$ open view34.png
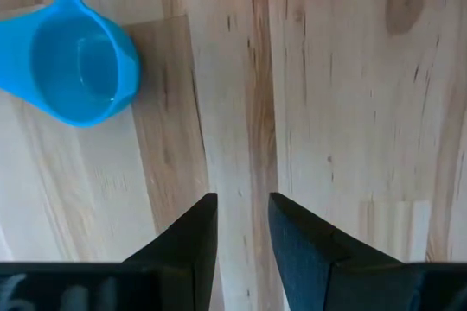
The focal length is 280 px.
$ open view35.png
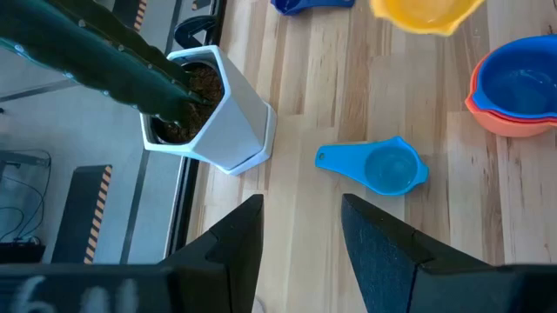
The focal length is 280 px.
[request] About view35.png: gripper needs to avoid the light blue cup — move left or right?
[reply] left
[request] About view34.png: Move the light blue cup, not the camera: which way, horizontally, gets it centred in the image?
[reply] right
